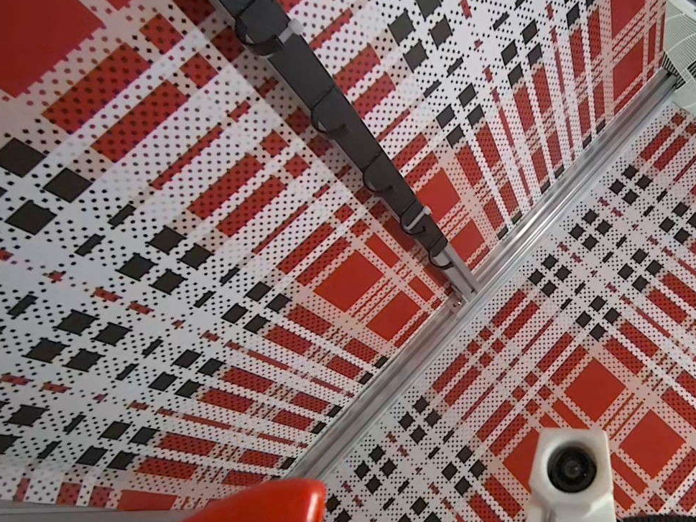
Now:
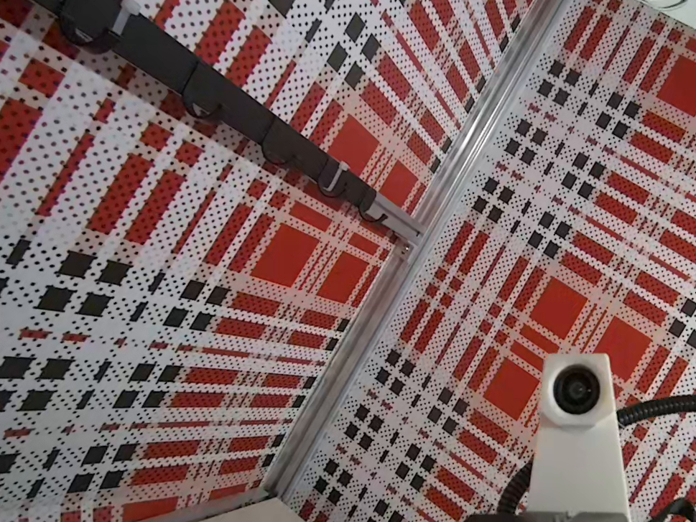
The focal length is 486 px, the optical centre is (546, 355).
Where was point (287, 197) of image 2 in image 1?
[367, 228]
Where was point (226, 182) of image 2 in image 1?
[320, 199]
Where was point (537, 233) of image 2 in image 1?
[586, 314]
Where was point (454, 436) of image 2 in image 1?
[464, 498]
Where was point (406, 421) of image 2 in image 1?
[420, 471]
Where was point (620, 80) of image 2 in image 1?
[688, 193]
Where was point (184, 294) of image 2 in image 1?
[249, 293]
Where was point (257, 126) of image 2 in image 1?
[365, 155]
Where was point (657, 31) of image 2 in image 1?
out of view
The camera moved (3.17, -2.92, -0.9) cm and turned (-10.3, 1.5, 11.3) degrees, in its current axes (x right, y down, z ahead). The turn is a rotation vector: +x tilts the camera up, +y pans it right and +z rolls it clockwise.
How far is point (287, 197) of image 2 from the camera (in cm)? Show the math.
Match in image 1: (367, 228)
Lens distortion: small, but non-square pixels can throw off triangulation
Depth by eye ≈ 54.9 cm
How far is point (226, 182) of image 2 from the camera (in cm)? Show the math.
Match in image 1: (320, 199)
Lens distortion: small, but non-square pixels can throw off triangulation
Depth by eye ≈ 47.7 cm
